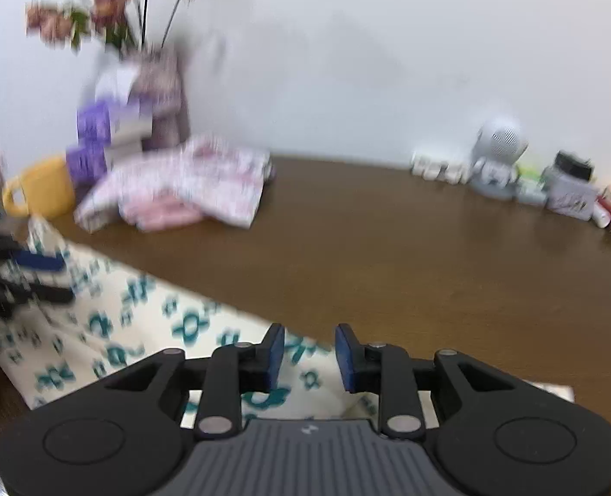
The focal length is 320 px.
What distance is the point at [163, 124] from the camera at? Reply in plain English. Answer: From the lens, the point at [163, 124] is about 59.1 centimeters away.
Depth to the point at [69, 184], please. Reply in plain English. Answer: The camera sees the point at [69, 184] at a depth of 43.2 centimeters.
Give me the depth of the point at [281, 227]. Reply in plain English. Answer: The depth of the point at [281, 227] is 36.8 centimeters.
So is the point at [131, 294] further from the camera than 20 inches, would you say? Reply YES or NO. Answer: NO.
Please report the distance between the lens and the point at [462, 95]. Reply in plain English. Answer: Seen from the camera, the point at [462, 95] lies at a depth of 47.6 centimeters.
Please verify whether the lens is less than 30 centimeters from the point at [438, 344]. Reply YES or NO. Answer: YES.
